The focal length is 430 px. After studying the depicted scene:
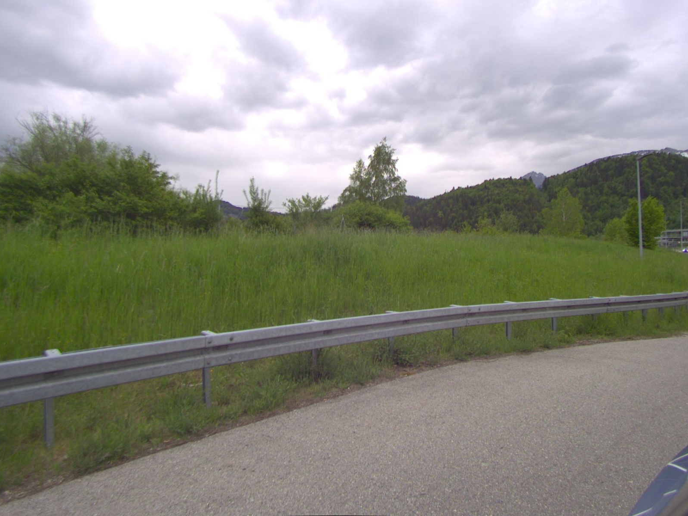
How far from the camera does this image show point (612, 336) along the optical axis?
8.18 meters

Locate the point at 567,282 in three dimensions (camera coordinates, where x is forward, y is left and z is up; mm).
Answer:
(11616, -6028, -646)

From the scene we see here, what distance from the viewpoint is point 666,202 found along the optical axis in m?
46.9

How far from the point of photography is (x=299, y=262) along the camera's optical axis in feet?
30.0

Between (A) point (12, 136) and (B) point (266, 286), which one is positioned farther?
(A) point (12, 136)

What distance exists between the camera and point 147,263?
747 cm

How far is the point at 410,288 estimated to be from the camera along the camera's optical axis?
9747 millimetres

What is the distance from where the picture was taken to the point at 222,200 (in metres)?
15.1

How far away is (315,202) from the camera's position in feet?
62.9

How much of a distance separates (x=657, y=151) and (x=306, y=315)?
25.4 meters

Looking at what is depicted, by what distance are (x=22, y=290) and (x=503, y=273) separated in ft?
35.4

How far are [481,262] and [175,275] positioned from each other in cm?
936

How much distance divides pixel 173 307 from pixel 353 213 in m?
17.7

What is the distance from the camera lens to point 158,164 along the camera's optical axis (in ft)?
45.4

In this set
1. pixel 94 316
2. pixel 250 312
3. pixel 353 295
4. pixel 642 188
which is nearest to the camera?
pixel 94 316

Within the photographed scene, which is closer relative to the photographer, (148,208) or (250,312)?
(250,312)

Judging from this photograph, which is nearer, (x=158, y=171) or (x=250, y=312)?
(x=250, y=312)

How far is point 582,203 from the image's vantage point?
58.6 m

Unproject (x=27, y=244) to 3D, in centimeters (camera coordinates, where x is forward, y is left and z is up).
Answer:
(736, 552, 23)

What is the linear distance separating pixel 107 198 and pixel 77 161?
145 cm

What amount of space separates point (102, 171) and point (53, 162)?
75.0 inches

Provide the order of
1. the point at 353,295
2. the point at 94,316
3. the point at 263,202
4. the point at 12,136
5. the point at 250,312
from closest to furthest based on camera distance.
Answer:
the point at 94,316 → the point at 250,312 → the point at 353,295 → the point at 12,136 → the point at 263,202

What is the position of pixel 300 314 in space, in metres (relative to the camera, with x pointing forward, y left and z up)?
(7.69, 0.78, -0.99)
